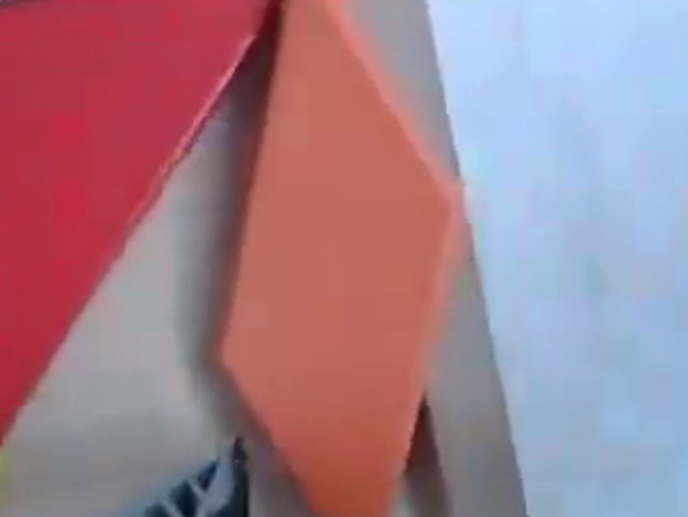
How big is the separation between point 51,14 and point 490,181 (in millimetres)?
59

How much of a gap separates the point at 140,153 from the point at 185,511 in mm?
44

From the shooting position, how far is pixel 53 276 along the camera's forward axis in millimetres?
125

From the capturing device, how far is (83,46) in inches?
4.94

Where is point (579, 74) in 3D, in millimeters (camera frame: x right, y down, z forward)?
(31, -24, 139)

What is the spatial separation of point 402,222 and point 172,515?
0.141ft

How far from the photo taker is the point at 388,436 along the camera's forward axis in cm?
12.5

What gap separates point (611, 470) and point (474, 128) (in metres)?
0.050

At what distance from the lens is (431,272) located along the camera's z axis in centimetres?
12.2

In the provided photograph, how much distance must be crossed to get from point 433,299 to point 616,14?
48 mm

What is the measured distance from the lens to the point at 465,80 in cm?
13.6

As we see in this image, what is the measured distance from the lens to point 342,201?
0.124 metres

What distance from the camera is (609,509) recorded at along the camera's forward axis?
0.141 meters

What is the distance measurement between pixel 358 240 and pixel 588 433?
0.145 feet

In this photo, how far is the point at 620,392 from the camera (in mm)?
141

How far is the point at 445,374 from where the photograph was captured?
0.137m

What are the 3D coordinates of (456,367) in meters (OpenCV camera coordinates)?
(0.015, 0.015, 0.137)

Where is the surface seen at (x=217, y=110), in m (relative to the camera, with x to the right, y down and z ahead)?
(-0.016, -0.019, 0.131)
